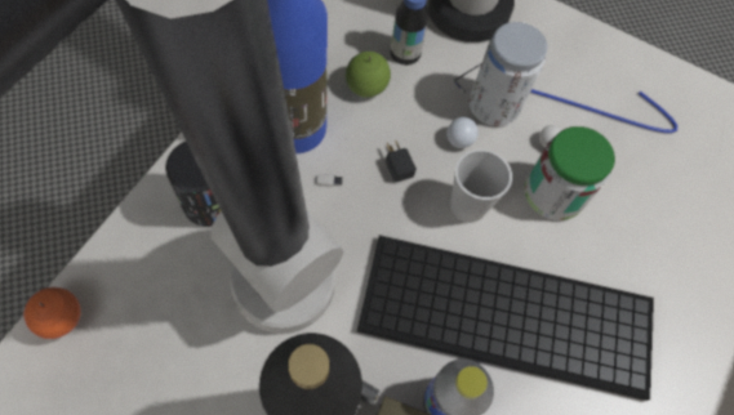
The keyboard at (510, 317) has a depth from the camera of eighty-two centimetres.
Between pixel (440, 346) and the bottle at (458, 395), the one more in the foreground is the bottle at (458, 395).
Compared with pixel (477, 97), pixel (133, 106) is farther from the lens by seventy-one centimetres.
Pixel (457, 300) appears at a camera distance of eighty-three centimetres.
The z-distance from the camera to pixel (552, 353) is eighty-one centimetres.
